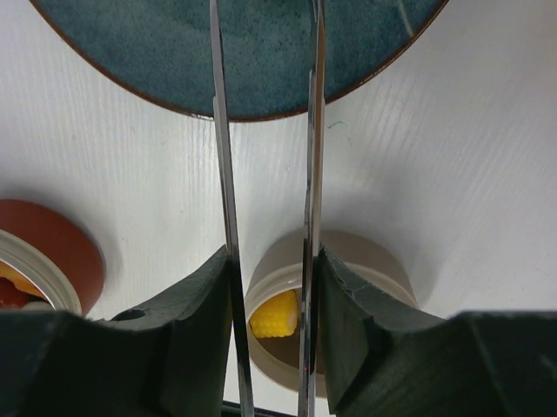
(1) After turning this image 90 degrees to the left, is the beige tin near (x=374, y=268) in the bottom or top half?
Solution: top
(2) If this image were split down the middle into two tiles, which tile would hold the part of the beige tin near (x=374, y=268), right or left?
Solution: right
